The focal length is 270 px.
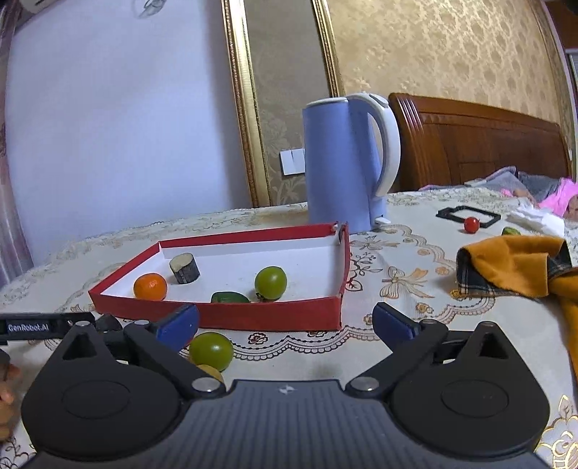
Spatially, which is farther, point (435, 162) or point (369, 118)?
point (435, 162)

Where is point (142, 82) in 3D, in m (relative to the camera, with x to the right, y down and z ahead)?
(-0.587, -0.652, 0.858)

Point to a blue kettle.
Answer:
[343, 162]

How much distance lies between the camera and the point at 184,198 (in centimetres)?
102.9

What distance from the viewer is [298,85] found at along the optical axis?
0.892m

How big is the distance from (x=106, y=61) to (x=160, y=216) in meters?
0.774

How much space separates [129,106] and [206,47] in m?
0.397

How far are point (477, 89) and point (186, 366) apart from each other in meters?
1.699

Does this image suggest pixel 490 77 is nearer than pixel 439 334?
No

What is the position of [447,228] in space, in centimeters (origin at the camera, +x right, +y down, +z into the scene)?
(27.6, -2.1, 40.3)

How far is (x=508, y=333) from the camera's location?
0.161 metres

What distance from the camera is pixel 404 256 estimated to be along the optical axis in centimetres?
33.0

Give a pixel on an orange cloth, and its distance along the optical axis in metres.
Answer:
(516,267), 0.224 metres

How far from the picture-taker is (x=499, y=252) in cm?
23.4

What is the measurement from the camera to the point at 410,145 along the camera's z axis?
3.173 feet

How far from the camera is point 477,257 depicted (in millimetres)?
230

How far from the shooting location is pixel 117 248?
578 mm

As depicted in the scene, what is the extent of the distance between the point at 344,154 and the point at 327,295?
0.799 feet

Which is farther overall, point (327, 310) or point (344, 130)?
point (344, 130)
